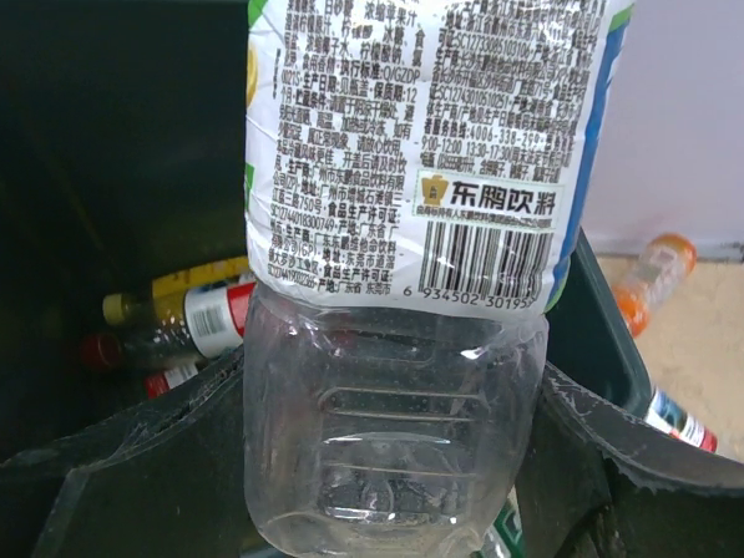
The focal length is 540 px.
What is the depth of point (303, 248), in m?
0.088
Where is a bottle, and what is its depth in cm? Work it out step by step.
Location: (662, 268)
Opposite edges: (634, 265), (670, 296)
Apparent span = √((670 - 634)² + (296 - 265)²) = 48 px
Physical span ≈ 5.8 cm
Distance = focal length · physical span / apparent span = 540 · 5.8 / 48 = 65.2 cm
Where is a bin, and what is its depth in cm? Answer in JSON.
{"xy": [60, 85], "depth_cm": 28.6}
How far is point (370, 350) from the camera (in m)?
0.096
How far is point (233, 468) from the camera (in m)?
0.108
